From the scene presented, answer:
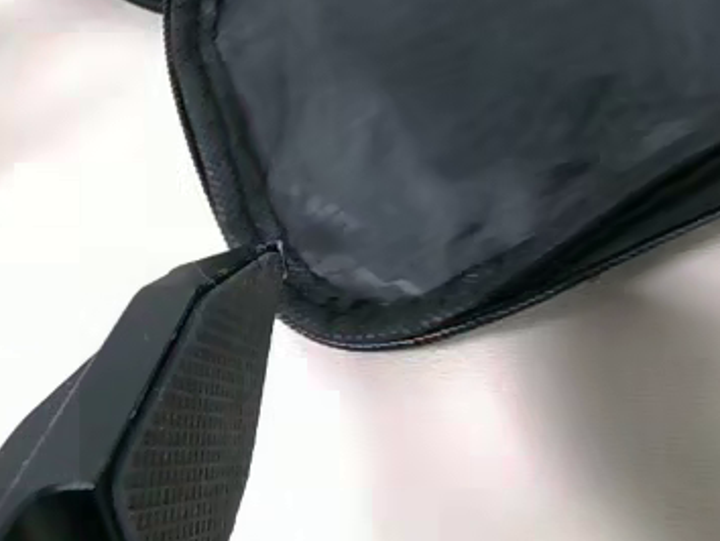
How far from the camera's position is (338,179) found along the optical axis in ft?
0.519

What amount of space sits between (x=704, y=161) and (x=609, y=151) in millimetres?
16

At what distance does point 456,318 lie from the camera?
13.9 cm

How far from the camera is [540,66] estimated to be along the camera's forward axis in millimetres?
146

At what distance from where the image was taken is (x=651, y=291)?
0.132 meters

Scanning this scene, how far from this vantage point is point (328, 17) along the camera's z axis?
0.552ft

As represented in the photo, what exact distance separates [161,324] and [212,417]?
0.011 m

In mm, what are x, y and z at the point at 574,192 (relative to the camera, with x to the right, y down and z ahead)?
(37, -14, 135)

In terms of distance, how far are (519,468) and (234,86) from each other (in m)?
0.100

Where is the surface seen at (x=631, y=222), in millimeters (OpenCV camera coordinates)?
(46, -8, 132)

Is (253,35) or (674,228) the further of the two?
(253,35)

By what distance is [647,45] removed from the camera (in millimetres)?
139

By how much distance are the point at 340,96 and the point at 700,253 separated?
76 mm

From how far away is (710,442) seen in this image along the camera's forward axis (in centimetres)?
11.9

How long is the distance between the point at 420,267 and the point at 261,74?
0.196 feet

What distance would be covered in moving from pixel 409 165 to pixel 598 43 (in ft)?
0.139

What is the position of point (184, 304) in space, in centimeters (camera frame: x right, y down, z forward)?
(-1.7, 0.3, 8.0)

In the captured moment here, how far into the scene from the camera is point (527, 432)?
5.23 inches

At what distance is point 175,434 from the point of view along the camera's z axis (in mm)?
73
